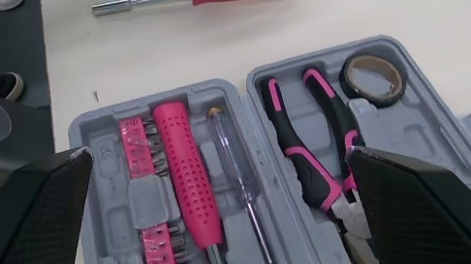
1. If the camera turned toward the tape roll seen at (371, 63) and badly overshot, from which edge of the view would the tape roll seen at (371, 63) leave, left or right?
Left.
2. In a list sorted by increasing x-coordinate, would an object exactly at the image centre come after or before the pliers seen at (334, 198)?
Before.
